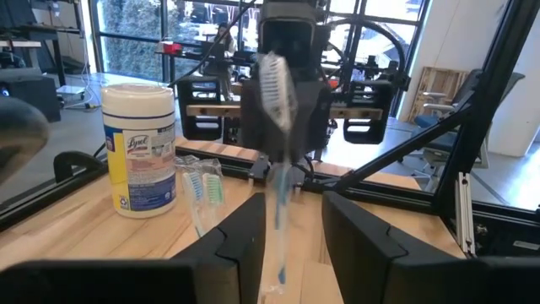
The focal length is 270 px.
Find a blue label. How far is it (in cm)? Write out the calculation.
Position in the image: (150, 195)
Opposite edges: (130, 199), (174, 189)
Span in pixels = sqrt((174 - 130)^2 + (199 - 189)^2) = 45 px
Actual span ≈ 7.3 cm
Distance = focal length * actual span / span in pixels = 270 * 7.3 / 45 = 43.8 cm
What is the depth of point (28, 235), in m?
0.408
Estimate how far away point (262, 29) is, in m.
0.222
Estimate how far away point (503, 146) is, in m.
3.894
